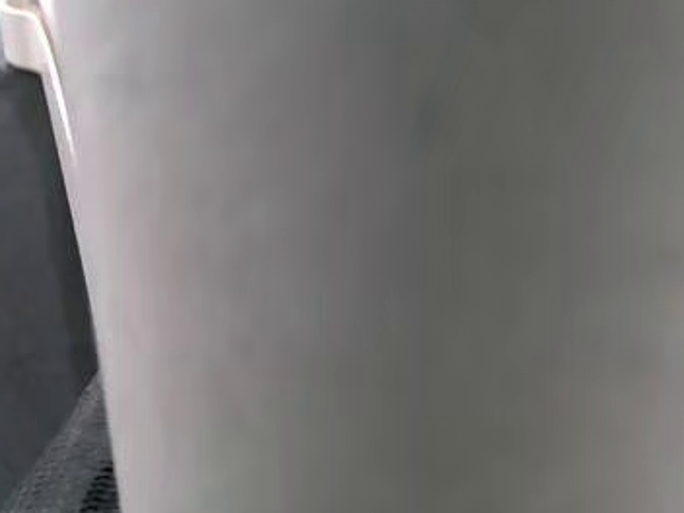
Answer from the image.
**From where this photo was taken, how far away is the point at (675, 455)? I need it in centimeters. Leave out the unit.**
6.5

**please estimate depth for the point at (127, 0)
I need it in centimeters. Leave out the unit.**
5.5

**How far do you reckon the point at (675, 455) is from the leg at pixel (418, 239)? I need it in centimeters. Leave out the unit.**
2.9

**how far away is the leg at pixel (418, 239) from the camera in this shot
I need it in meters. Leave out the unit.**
0.054

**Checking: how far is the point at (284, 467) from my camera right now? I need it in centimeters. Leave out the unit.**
6.2

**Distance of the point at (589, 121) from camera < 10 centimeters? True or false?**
True

